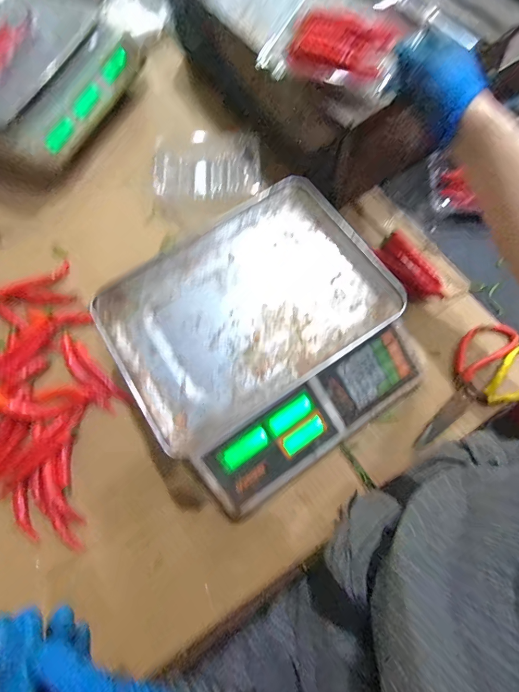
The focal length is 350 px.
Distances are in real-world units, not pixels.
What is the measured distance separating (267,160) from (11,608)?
733 mm

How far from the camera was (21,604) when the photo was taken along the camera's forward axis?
16.96 inches

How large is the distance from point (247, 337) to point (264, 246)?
13.1cm

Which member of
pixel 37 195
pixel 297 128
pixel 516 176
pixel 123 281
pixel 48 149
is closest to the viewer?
pixel 516 176

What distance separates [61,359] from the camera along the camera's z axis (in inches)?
20.71

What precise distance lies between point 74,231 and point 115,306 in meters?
0.456

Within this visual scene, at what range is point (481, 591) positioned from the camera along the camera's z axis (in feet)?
0.722

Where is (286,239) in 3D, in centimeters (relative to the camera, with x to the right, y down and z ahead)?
(3.6, -14.2, 46.9)

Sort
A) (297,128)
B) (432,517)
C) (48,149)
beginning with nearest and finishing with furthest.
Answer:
(432,517), (297,128), (48,149)

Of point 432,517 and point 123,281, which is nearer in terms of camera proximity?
point 432,517

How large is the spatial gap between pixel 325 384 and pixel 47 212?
26.58 inches

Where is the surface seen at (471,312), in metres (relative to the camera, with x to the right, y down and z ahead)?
(0.315, -0.050, 0.522)

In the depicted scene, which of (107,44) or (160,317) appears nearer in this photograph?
(160,317)

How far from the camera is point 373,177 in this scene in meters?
0.586

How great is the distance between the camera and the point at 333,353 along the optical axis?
414mm

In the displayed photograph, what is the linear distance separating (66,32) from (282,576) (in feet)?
2.957

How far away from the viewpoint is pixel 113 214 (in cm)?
82.8

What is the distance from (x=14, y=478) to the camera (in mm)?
448

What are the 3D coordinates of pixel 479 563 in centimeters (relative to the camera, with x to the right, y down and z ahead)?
(14.6, 14.4, 23.3)

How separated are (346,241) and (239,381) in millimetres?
224

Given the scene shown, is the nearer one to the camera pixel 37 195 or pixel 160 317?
pixel 160 317

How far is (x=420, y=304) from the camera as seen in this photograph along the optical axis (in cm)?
52.8

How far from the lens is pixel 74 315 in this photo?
546mm
